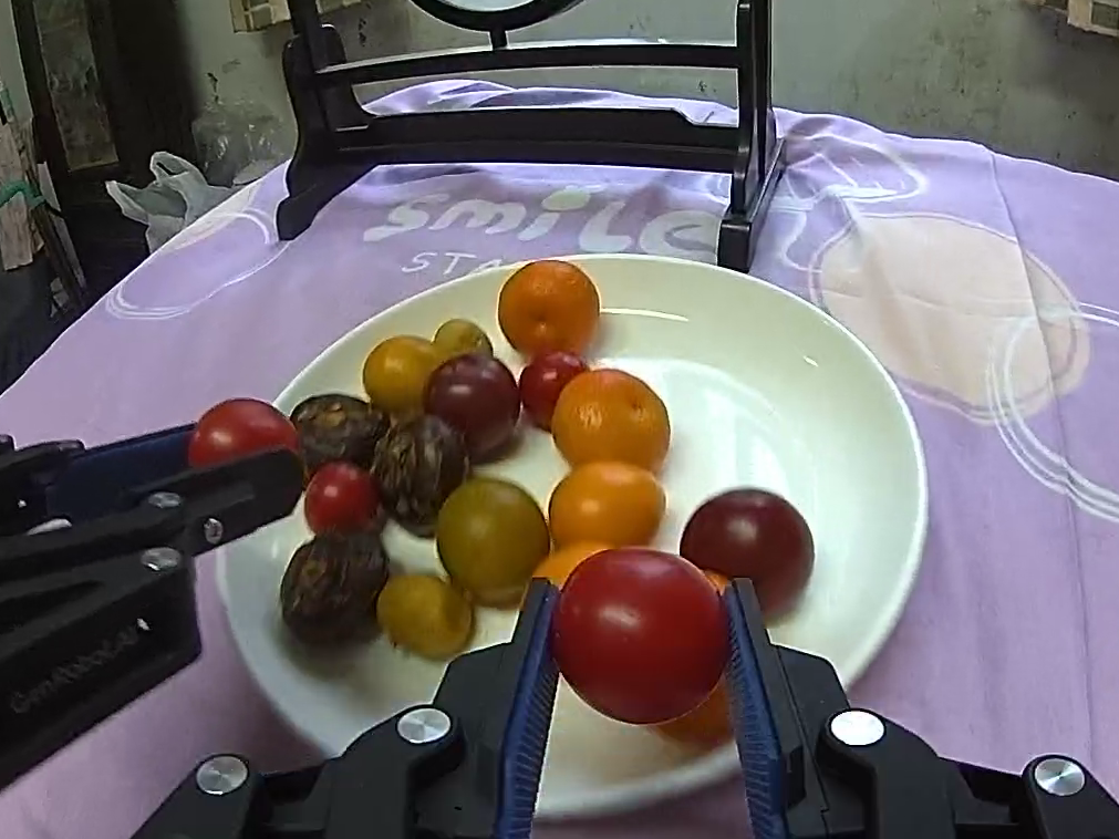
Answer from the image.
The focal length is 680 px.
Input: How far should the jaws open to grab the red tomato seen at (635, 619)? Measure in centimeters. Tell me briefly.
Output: The red tomato seen at (635, 619) is roughly 2.8 cm across.
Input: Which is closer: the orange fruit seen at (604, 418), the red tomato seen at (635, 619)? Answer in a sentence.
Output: Comparing the orange fruit seen at (604, 418) and the red tomato seen at (635, 619), the smaller distance from the camera belongs to the red tomato.
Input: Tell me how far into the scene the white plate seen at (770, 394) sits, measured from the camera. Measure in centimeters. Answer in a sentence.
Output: The camera sees the white plate seen at (770, 394) at a depth of 27.8 cm.
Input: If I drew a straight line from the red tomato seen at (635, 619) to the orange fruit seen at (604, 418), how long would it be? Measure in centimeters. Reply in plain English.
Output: Straight-line distance, the red tomato seen at (635, 619) to the orange fruit seen at (604, 418): 13.9 cm.
